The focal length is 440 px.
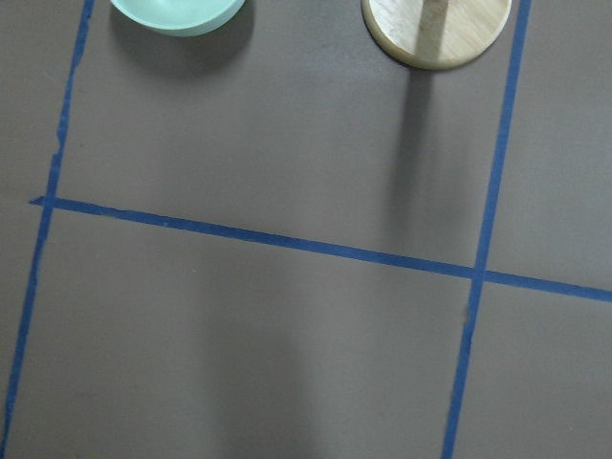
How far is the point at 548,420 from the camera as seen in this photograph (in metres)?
0.39

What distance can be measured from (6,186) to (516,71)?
0.48 meters

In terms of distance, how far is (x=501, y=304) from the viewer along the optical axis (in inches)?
15.61

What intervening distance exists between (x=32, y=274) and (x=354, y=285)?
0.30 m

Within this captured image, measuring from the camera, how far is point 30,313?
411mm

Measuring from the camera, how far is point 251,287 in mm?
404

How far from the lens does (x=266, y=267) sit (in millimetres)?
404

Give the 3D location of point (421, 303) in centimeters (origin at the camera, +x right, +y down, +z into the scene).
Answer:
(10.3, 6.8, 39.9)

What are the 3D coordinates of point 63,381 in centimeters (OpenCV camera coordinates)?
(-22.6, 14.2, 40.9)

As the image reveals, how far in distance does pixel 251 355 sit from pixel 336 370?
78mm

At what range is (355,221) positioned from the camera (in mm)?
402

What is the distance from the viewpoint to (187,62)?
40.9 cm

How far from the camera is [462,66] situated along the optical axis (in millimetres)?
401

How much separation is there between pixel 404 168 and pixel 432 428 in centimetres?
23.6

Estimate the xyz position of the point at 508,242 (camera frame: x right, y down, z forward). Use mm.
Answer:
(181, 13, 397)

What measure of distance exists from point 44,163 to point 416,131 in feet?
1.14

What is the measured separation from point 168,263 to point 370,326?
193 mm

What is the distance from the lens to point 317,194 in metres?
0.40
